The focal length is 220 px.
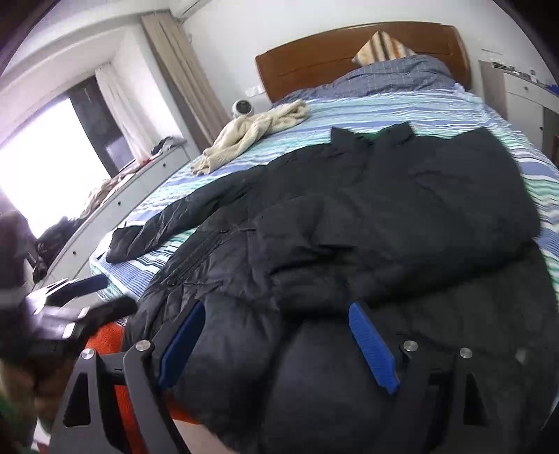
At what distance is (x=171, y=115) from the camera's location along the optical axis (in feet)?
5.573

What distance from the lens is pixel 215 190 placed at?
1.430 ft

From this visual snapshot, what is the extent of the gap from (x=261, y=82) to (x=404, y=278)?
2.181 m

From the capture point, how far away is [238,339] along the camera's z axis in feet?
0.511

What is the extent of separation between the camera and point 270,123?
0.803 metres

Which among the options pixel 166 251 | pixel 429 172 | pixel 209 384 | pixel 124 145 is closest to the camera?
pixel 209 384

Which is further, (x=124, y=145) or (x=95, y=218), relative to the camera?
(x=124, y=145)

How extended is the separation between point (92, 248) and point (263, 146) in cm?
161.1

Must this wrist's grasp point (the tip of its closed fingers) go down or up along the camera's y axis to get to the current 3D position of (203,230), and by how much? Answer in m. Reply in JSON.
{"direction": "up", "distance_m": 0.054}

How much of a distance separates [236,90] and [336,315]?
2.371m

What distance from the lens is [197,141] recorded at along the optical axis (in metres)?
2.018

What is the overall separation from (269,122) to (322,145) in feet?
1.452

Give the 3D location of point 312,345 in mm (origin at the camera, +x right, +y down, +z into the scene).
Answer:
(23, 70, 132)

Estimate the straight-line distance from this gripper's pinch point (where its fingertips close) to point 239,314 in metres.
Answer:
0.064

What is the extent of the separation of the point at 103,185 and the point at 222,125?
1.407 metres

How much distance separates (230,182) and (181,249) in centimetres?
19.4

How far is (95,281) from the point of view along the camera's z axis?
6.55 inches

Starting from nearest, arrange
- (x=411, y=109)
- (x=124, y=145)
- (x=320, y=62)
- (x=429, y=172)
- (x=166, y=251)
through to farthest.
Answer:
(x=429, y=172)
(x=166, y=251)
(x=411, y=109)
(x=320, y=62)
(x=124, y=145)

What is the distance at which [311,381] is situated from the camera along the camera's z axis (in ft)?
0.374

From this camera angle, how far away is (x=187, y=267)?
279 mm

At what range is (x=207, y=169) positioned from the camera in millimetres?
673

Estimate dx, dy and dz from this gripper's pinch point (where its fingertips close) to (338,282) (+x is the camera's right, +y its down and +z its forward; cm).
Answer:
(4.5, -0.4, 3.1)

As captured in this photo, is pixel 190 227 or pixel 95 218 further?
pixel 95 218

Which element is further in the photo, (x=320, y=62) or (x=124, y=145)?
(x=124, y=145)

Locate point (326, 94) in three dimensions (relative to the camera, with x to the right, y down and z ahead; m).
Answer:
(0.347, -1.043, 1.260)

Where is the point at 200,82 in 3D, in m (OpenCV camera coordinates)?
(-0.808, -1.665, 1.723)

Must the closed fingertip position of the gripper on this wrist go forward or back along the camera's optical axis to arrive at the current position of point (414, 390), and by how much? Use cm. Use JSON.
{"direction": "back", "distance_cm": 8.1}
